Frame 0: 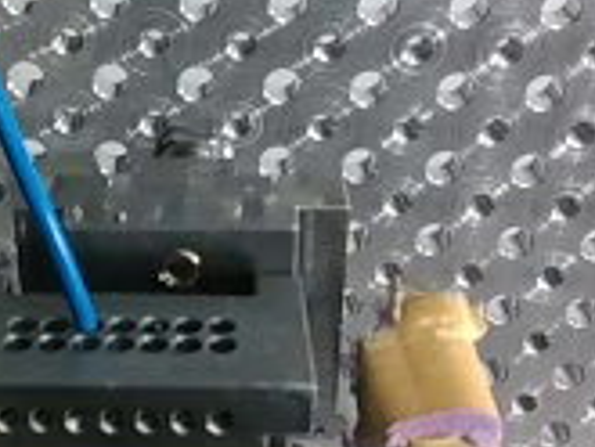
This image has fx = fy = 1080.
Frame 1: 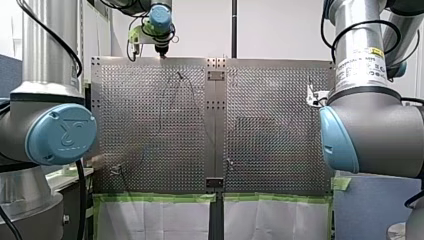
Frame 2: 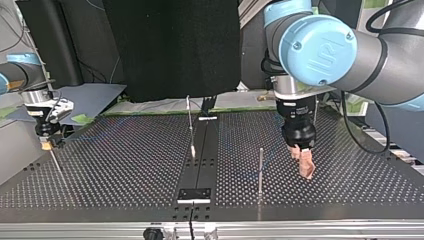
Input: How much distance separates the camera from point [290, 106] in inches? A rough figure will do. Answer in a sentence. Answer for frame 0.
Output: The depth is 10 inches.
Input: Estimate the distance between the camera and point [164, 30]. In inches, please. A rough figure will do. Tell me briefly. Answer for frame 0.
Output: 10 inches.
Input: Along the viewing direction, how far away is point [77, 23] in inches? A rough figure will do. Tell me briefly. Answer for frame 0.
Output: 9 inches from the camera.
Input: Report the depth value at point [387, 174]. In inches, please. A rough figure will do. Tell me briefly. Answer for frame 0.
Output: Roughly 10 inches from the viewpoint.
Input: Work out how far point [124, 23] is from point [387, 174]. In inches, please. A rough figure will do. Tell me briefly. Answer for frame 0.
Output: Straight line: 3 inches.
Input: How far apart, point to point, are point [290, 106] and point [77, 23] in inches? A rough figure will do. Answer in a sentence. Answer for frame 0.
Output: It comes to 2 inches.
